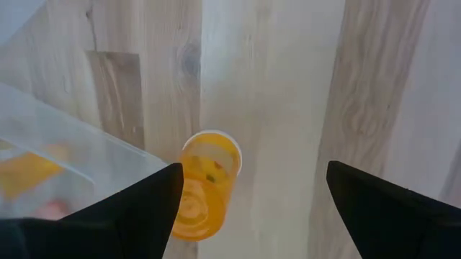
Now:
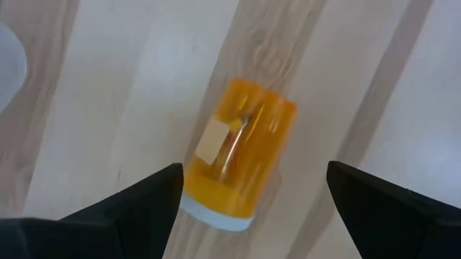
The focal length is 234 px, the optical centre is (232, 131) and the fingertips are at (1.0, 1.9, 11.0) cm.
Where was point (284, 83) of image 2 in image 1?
[384, 138]
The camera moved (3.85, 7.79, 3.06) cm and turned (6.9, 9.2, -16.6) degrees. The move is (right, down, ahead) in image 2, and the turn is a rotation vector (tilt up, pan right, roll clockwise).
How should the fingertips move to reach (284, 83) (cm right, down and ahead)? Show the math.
In image 1: (384, 138)
Lens distortion: small
Without the rotation = (384, 138) rotated by (-6.9, -9.2, 16.6) degrees = (327, 200)
Parallax in y = 200 - 83 = 117 px
Pixels from centre = 200 - 131 = 69 px
Depth = (focal length × move down - pixels from centre × move ahead) / parallax = (234 × 7.79 - 69 × 3.06) / 117 = (1822.86 - 211.14) / 117 = 1611.72 / 117 = 13.8 cm
Right of the camera = (x - centre x) × depth / focal length = (284 - 232) × 13.8 / 234 = 3.1 cm
Down from the camera = (y - centre y) × depth / focal length = (83 - 131) × 13.8 / 234 = -2.8 cm
From the fingertips = (right, down, depth) - fingertips = (3.1, -2.8, 13.8) - (1.0, 1.9, 11.0) = (2.1, -4.7, 2.8) cm
Between the fingers? no
